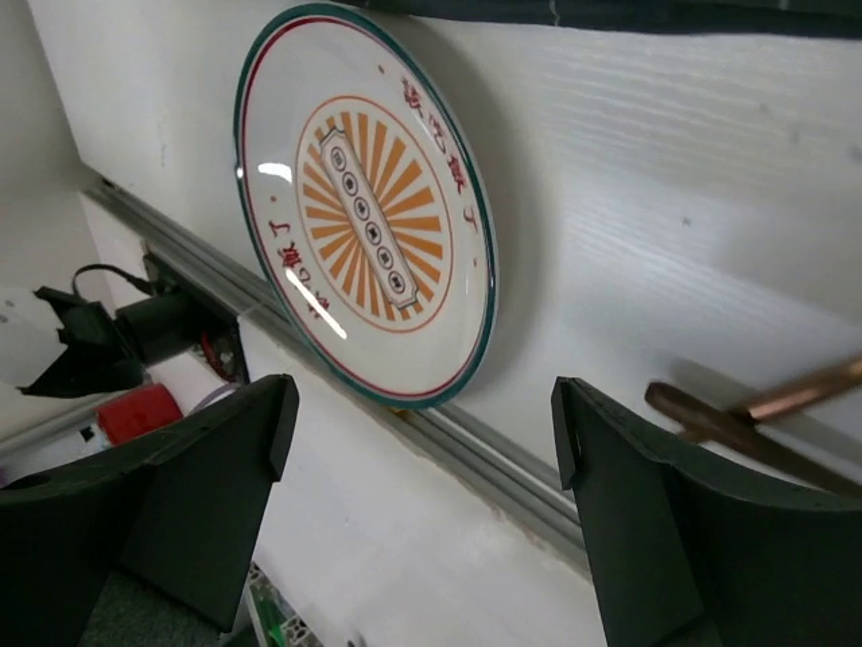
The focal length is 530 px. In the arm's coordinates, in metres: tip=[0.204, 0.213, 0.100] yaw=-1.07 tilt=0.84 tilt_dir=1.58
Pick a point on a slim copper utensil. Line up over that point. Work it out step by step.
Slim copper utensil: at (719, 425)
Where the gripper would land: (588, 290)
Error right in the image ~ 0.059 m
Error up in the image ~ -0.028 m
Image right, in the arm's axes = (cos(yaw), sin(yaw)) = (cos(-1.07), sin(-1.07)) = (0.480, -0.877)
Image up, in the arm's axes = (-sin(yaw), cos(yaw)) = (0.877, 0.480)
Move = error right * image right + error up * image up = 0.059 * (0.480, -0.877) + (-0.028) * (0.877, 0.480) = (0.004, -0.065) m
Target = tip + move = (0.204, 0.213) + (0.004, -0.065) = (0.208, 0.148) m
Length of the move = sqrt(0.004**2 + (-0.065)**2) = 0.065 m
Lined up before moving (within 0.02 m)? 0.065 >= 0.02, so no
